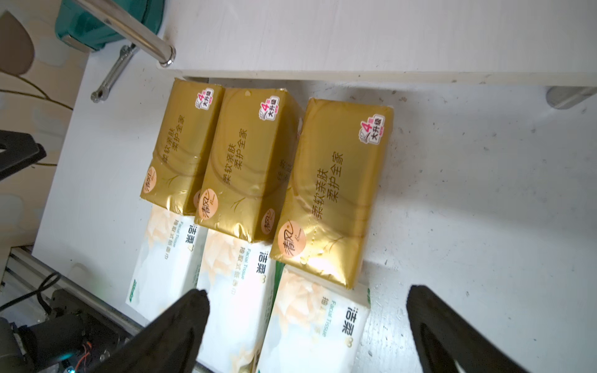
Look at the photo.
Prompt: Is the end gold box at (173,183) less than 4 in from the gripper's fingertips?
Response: No

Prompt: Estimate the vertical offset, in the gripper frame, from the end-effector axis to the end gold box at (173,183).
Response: 0.9 in down

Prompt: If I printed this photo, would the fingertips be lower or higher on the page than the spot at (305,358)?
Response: Higher

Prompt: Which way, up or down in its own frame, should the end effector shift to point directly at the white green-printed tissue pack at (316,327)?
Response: Down

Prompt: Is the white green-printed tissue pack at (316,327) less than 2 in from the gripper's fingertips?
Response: No

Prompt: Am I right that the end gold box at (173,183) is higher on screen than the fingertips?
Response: Yes

